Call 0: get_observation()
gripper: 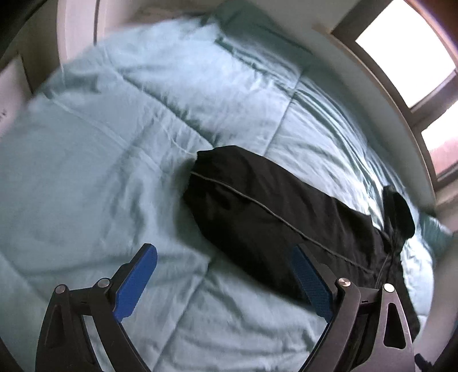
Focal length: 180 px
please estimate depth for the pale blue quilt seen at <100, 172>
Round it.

17 cm.

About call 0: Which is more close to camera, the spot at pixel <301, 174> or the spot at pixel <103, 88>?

The spot at pixel <103, 88>.

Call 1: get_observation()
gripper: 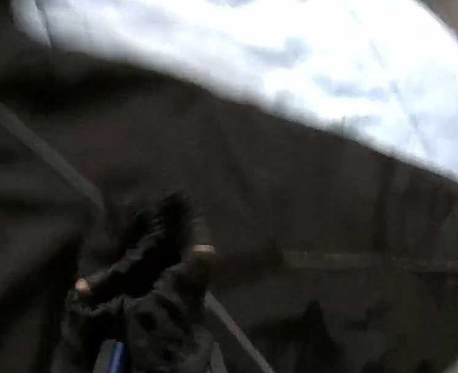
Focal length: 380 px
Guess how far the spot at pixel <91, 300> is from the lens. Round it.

11 cm.

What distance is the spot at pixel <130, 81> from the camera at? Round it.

23 cm.

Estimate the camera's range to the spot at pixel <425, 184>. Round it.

37 cm.

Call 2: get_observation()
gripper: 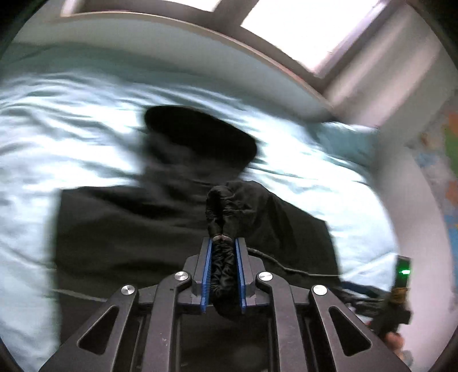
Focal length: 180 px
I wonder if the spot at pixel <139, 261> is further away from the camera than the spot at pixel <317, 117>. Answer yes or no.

No.

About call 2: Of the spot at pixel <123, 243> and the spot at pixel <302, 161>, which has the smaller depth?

The spot at pixel <123, 243>.

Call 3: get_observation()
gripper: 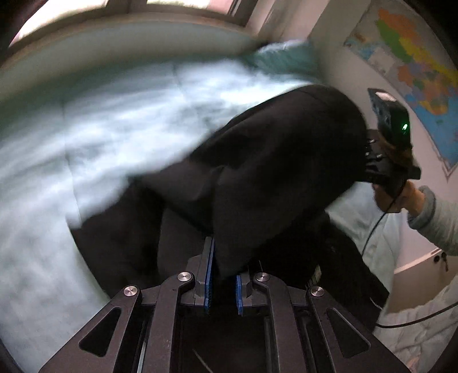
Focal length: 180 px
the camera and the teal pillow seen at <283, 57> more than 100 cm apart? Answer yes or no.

No.

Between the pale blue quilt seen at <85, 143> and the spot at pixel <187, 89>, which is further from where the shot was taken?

The spot at pixel <187, 89>.

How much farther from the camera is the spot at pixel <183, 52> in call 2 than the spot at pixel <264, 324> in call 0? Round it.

25 cm.

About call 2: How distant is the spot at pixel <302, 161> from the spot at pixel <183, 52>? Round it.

59 cm.

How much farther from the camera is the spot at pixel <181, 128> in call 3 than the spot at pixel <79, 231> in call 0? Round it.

28 cm.

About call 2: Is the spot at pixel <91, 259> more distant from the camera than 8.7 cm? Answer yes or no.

Yes.

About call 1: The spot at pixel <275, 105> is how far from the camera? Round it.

34 cm.

